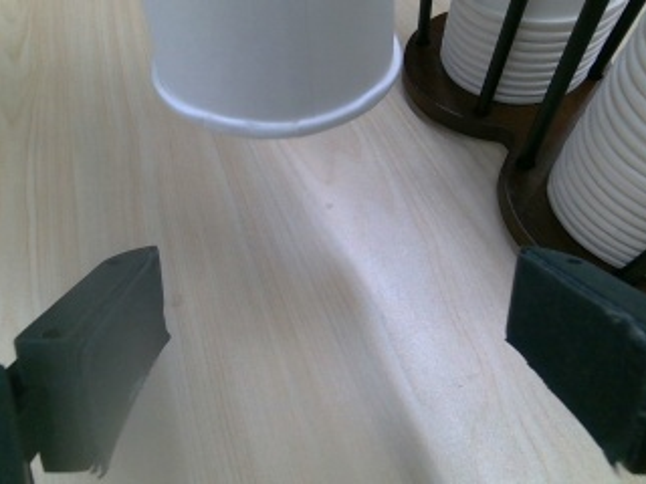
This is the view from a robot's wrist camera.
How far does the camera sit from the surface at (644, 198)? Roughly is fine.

15cm

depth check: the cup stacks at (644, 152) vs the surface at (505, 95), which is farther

The surface at (505, 95)

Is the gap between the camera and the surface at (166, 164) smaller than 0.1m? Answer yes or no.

No

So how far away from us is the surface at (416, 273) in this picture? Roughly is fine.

19cm

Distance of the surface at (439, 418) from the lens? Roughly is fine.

16cm

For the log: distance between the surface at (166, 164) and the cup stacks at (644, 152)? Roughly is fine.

21cm

